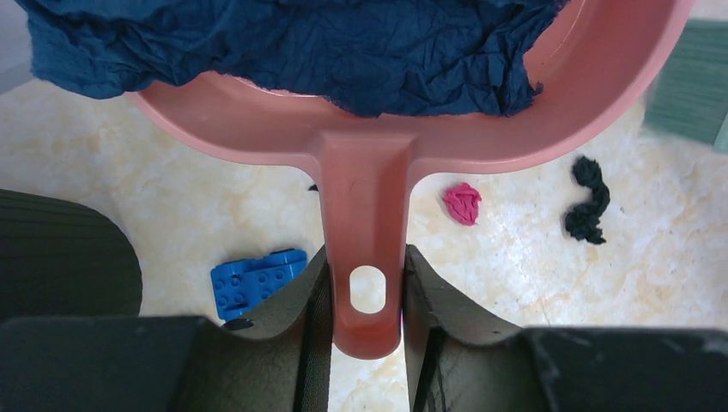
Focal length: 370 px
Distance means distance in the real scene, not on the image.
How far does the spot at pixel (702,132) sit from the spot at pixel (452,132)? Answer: Approximately 399 mm.
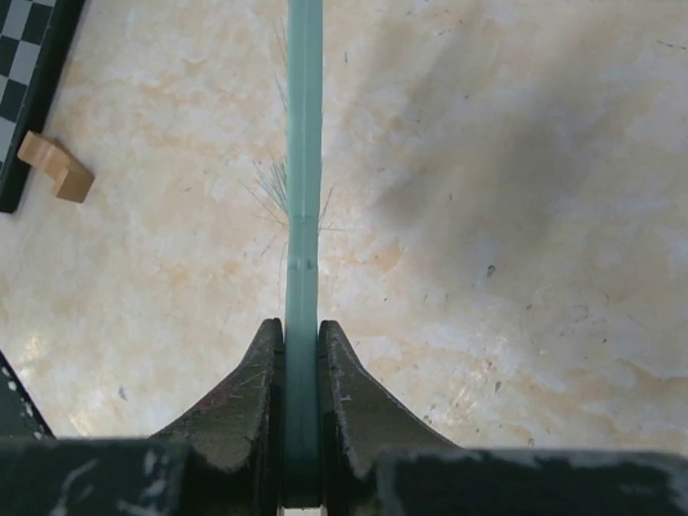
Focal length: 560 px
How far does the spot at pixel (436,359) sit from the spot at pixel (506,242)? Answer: Approximately 69 mm.
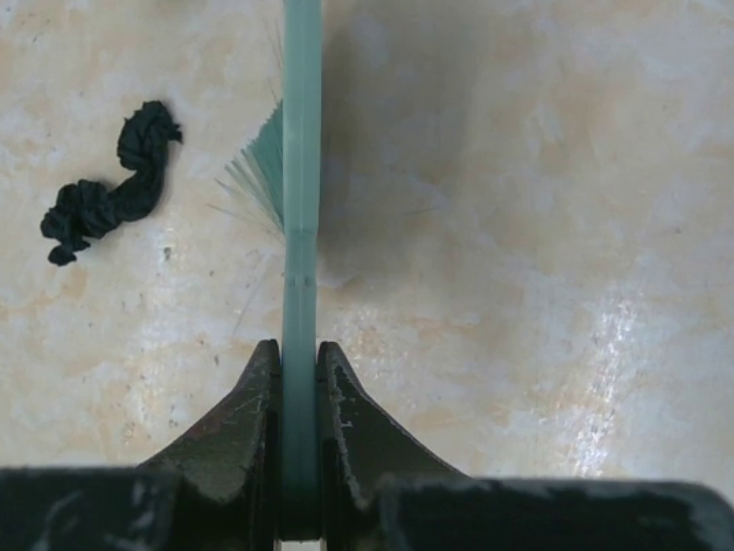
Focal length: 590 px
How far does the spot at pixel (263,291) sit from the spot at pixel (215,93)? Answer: Approximately 94 mm.
